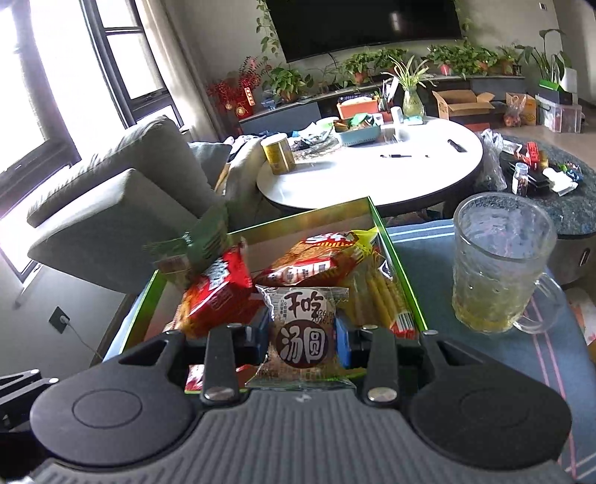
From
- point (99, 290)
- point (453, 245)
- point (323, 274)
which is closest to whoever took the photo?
point (323, 274)

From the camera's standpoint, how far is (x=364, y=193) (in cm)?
63.4

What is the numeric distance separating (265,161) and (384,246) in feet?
2.753

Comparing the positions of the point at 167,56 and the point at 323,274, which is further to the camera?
the point at 167,56

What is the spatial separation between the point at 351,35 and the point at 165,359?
2488 mm

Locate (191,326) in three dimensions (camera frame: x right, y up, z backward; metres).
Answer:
(-0.088, -0.064, -0.204)

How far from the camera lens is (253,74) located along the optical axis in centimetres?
193.0

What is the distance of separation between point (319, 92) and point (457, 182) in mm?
1877

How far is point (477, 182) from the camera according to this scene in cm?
60.9

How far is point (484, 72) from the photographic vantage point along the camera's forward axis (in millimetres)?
1590

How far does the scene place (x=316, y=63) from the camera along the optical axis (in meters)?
1.969

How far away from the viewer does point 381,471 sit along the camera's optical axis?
0.033 metres

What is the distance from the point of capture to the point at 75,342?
829mm

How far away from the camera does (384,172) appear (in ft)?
2.257

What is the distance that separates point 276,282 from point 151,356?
0.482 feet

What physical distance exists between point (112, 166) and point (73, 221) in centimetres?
14.2

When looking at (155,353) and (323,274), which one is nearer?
(155,353)

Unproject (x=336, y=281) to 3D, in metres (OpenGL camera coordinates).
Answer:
(0.026, -0.025, -0.203)

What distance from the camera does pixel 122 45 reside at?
1.317 m

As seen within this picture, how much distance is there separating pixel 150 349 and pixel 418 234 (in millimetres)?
323

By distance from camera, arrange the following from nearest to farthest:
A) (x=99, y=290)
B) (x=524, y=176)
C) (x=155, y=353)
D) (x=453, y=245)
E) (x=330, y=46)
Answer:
1. (x=155, y=353)
2. (x=453, y=245)
3. (x=524, y=176)
4. (x=99, y=290)
5. (x=330, y=46)

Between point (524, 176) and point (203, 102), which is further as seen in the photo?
point (203, 102)

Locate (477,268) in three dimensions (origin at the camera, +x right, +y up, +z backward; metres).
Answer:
(0.122, -0.015, -0.164)
